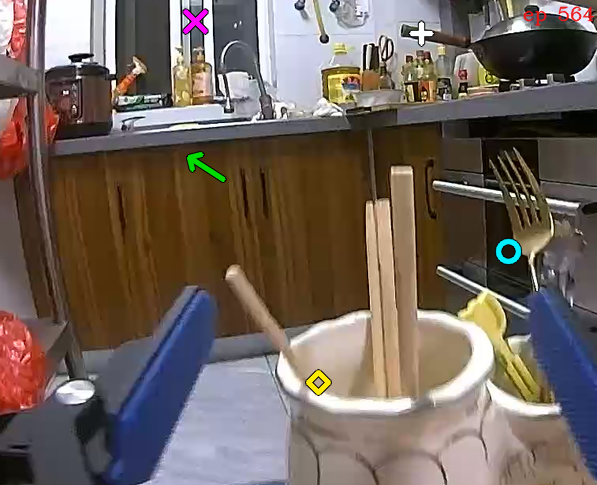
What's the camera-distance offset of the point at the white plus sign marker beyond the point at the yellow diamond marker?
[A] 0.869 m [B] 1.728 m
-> A
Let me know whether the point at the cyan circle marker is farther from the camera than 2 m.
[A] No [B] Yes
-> A
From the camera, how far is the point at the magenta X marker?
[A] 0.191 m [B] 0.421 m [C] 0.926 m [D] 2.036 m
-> D
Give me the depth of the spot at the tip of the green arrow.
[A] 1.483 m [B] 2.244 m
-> A
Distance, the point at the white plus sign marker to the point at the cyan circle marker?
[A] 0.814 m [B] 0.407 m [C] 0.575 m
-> C
